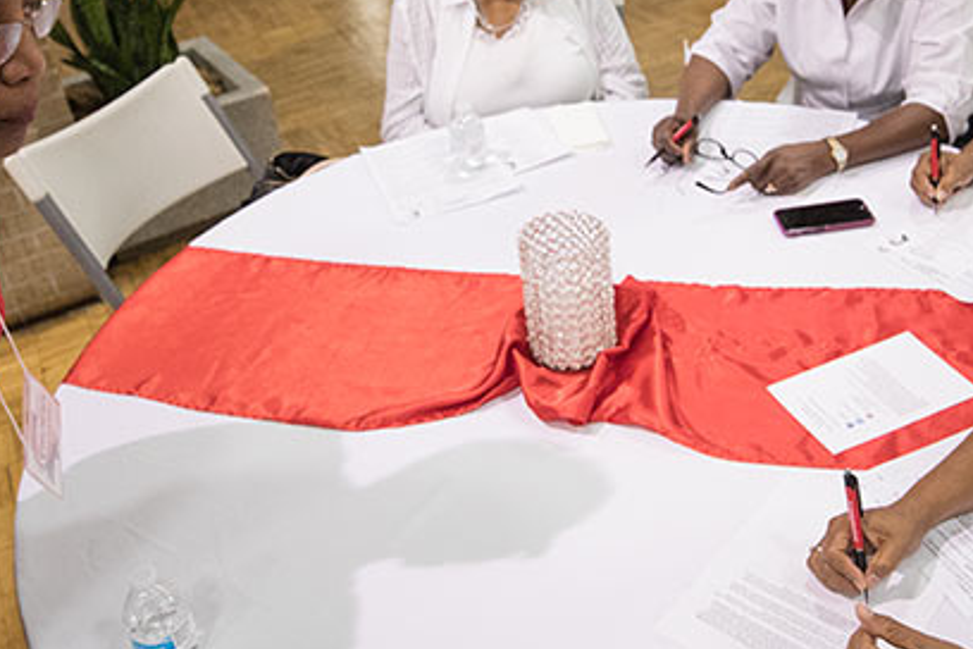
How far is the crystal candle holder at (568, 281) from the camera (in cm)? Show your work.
Edges: (562, 210), (576, 371)
Real size across the line of sight ≈ 24.2 cm
Size in the image = sqrt((576 - 562)^2 + (371 - 210)^2) = 162 px
Focal length ≈ 1120 px
Depth = focal length * real size / size in the image = 1120 * 24.2 / 162 = 167.3 cm
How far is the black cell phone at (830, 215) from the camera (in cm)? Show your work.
Edges: (776, 223), (871, 211)
Real size across the line of sight ≈ 17.4 cm
Size in the image = sqrt((871 - 776)^2 + (223 - 211)^2) = 96 px
Depth = focal length * real size / size in the image = 1120 * 17.4 / 96 = 203.0 cm
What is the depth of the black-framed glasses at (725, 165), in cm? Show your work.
Edges: (696, 158), (756, 158)
Real size across the line of sight ≈ 12.3 cm
Size in the image = 756 - 696 = 60 px
Depth = focal length * real size / size in the image = 1120 * 12.3 / 60 = 229.6 cm
